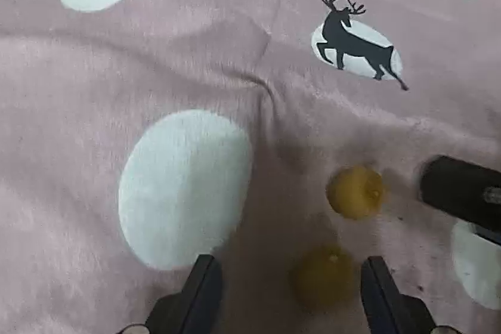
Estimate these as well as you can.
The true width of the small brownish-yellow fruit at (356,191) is 3 cm.
